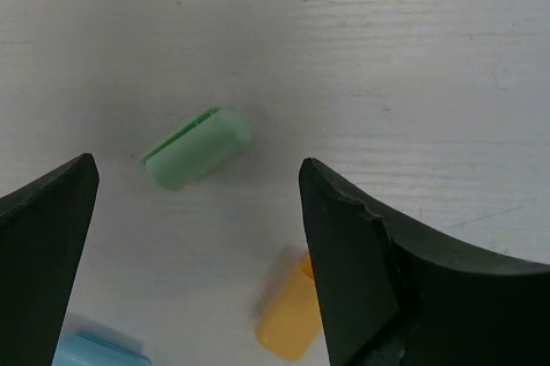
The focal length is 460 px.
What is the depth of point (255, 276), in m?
0.20
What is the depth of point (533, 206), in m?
0.19
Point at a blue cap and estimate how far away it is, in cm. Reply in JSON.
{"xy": [86, 364], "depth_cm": 19.9}
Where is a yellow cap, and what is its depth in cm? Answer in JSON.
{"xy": [290, 326], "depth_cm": 18.9}
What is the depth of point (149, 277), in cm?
20.7
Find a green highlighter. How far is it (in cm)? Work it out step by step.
Position in the image: (218, 134)
Edges: (155, 180), (241, 118)
Size in the image = sqrt((241 - 155)^2 + (180 - 118)^2) = 106 px
True size: about 4.1 cm
Distance from the camera = focal length * true size / size in the image = 460 * 4.1 / 106 = 17.8 cm
